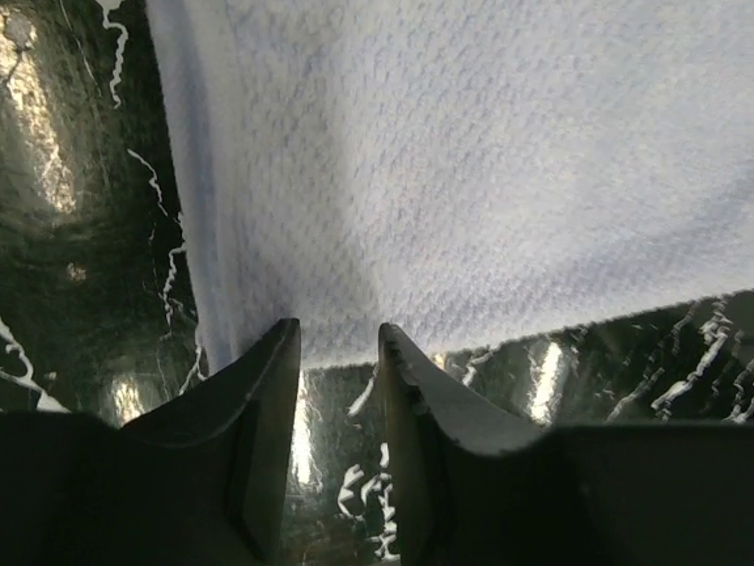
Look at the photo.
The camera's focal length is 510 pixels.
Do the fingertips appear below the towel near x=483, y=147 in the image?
yes
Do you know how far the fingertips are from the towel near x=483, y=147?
~2.7 inches
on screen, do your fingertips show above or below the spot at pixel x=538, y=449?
above
